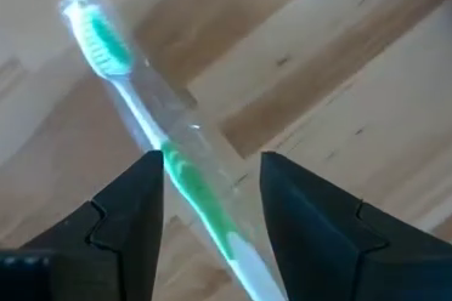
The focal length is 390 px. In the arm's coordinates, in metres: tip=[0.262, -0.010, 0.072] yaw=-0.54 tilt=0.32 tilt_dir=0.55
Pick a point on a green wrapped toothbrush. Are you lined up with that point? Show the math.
Green wrapped toothbrush: at (147, 113)
Spot straight below the gripper: (171, 135)
Error right in the image ≈ -0.011 m
Error up in the image ≈ 0.010 m
Image right, in the arm's axes = (cos(yaw), sin(yaw)) = (cos(-0.54), sin(-0.54)) = (0.858, -0.514)
Image up, in the arm's axes = (-sin(yaw), cos(yaw)) = (0.514, 0.858)
Move = error right × image right + error up × image up = -0.011 × (0.858, -0.514) + 0.010 × (0.514, 0.858) = (-0.004, 0.014) m
Goal = tip + move = (0.262, -0.010) + (-0.004, 0.014) = (0.258, 0.004) m
Distance to move = √((-0.004)² + 0.014²) = 0.015 m
Lined up (within 0.02 m)? 0.015 < 0.02, so yes
